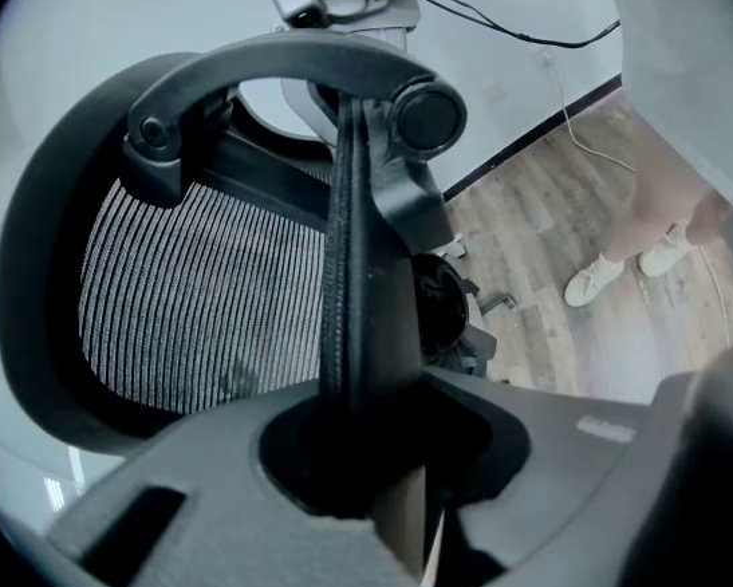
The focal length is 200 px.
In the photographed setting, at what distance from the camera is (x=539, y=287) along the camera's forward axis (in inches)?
28.85

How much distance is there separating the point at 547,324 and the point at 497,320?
0.766ft

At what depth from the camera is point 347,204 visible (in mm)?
88

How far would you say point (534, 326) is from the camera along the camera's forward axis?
739 mm

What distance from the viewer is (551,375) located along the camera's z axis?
645mm

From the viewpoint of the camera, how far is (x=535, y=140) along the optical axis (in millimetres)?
692

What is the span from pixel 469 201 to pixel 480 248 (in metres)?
0.317

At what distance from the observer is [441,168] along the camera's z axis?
956mm

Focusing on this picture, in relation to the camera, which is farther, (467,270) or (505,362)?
(467,270)

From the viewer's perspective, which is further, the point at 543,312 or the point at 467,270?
the point at 467,270

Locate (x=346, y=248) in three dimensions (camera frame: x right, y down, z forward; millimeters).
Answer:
(-9, -19, 84)

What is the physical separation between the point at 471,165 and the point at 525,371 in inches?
43.61

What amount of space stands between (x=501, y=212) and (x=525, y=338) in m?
0.652

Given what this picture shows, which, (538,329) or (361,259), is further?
(538,329)

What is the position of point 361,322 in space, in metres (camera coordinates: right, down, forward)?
(-0.002, 0.011, 0.079)

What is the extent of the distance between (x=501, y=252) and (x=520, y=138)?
637 millimetres

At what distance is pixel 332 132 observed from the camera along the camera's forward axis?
138 mm

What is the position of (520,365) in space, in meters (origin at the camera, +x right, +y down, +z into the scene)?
(0.692, 0.342, 0.763)

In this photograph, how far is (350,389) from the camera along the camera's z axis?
0.249 ft

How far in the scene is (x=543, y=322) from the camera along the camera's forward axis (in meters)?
0.705

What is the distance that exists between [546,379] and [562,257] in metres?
0.536
